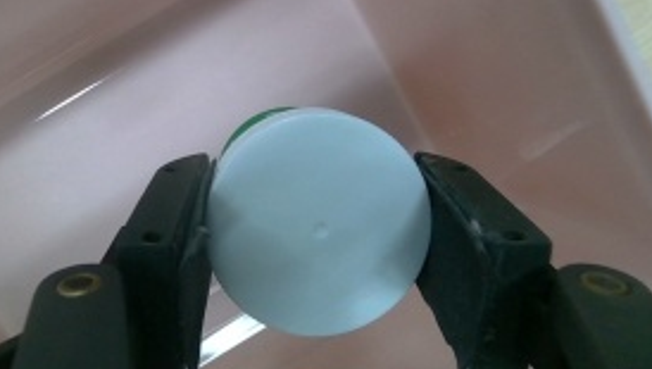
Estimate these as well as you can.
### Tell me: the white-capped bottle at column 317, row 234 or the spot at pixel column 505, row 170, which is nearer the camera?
Looks like the white-capped bottle at column 317, row 234.

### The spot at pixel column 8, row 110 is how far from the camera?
It's about 199 mm away.

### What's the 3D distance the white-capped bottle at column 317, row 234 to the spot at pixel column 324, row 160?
Close to 13 mm.

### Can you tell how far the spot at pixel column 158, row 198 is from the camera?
The spot at pixel column 158, row 198 sits about 84 mm away.

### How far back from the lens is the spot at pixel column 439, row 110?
It's roughly 226 mm from the lens.

